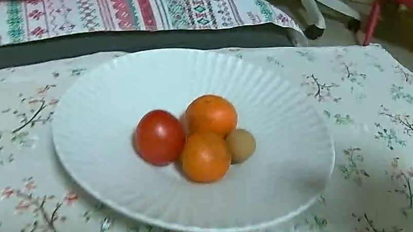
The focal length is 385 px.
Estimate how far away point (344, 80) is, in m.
0.43
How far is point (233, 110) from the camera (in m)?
0.30
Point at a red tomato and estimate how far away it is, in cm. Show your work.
Pixel: (159, 138)
Opposite edges: (147, 162), (171, 114)
Size in the image = sqrt((171 - 147)^2 + (162 - 114)^2) = 54 px
Physical size: about 3.9 cm
Distance from the camera = focal length * physical size / size in the image = 385 * 3.9 / 54 = 27.8 cm
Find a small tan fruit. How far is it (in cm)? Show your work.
Pixel: (242, 145)
Opposite edges: (236, 128), (246, 160)
Size in the image = sqrt((246 - 236)^2 + (160 - 128)^2) = 34 px
Physical size: about 2.5 cm
Distance from the camera = focal length * physical size / size in the image = 385 * 2.5 / 34 = 28.3 cm
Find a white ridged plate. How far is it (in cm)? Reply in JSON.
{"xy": [109, 121], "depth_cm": 30.5}
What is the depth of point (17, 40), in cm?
37.1
